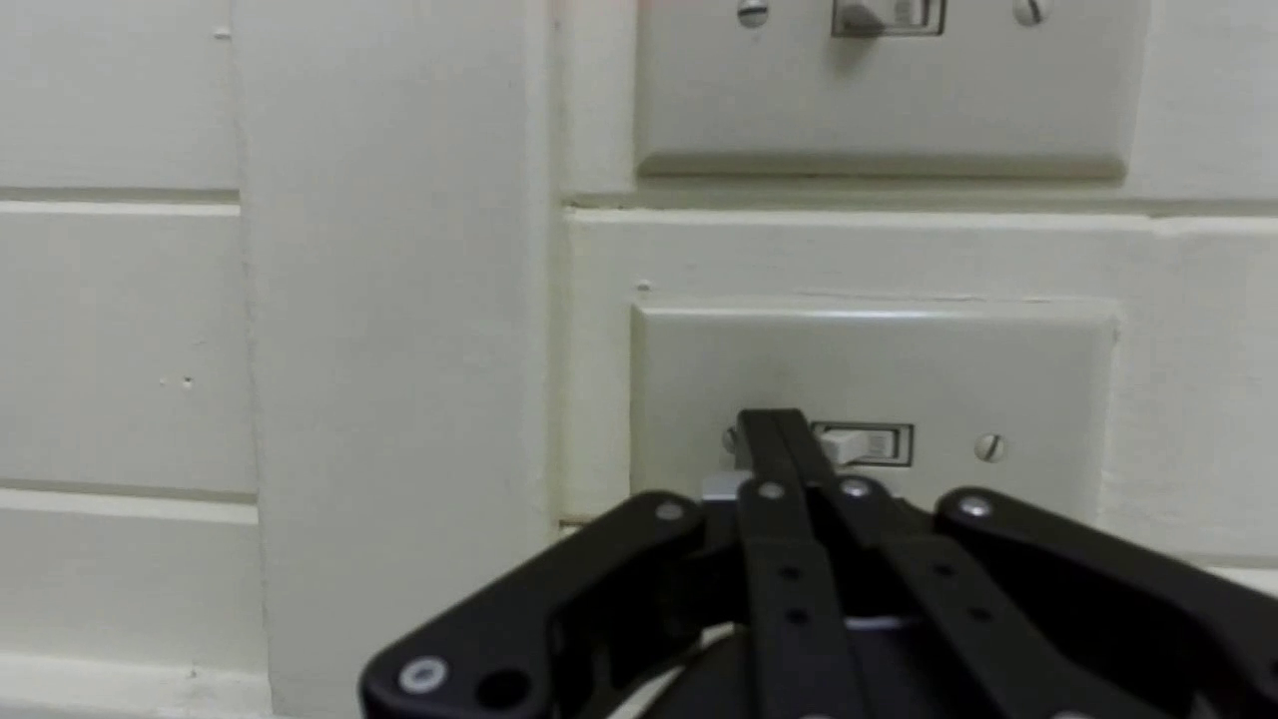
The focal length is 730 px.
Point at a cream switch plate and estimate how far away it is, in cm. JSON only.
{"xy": [986, 91], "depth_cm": 16.1}
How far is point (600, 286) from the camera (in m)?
0.182
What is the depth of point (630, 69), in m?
0.173
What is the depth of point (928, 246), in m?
0.172
